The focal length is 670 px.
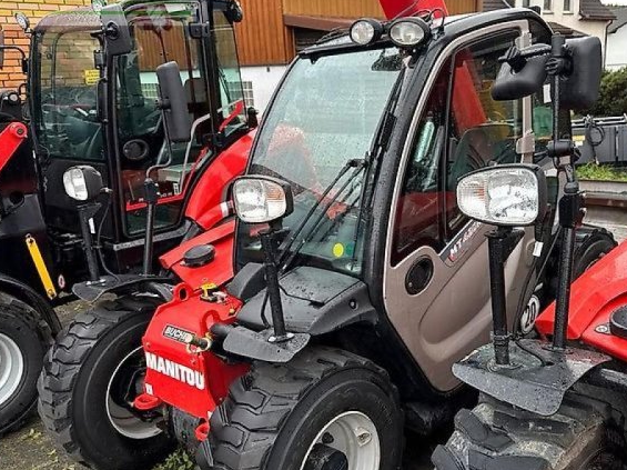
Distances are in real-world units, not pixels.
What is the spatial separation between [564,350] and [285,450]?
3.53 ft

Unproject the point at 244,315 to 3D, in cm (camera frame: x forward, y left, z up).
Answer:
(282, 29, -34)

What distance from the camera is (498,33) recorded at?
3.28 meters

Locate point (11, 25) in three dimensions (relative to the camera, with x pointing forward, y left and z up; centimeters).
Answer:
(771, 334, 233)

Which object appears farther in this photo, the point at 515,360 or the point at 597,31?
the point at 597,31

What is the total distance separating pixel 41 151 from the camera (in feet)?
16.0

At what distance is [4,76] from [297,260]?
6.23m

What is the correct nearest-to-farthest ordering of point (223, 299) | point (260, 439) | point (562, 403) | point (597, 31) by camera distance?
point (562, 403)
point (260, 439)
point (223, 299)
point (597, 31)

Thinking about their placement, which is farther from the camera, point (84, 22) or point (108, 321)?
point (84, 22)

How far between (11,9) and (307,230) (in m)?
6.20

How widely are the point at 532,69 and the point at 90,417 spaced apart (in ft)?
8.73

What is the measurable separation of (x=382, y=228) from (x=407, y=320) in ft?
1.46

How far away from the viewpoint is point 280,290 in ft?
9.17

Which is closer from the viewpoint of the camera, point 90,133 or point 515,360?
point 515,360

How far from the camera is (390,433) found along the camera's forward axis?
9.23ft

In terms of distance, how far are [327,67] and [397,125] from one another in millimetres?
623

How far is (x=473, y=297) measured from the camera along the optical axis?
3.27m

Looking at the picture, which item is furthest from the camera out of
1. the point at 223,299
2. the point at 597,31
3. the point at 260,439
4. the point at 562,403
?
the point at 597,31

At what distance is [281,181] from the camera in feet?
7.88

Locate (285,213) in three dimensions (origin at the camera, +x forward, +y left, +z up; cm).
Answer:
(236, 10, 7)

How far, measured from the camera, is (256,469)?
2.39m

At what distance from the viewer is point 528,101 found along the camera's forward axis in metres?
3.56

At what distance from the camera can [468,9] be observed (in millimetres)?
22603
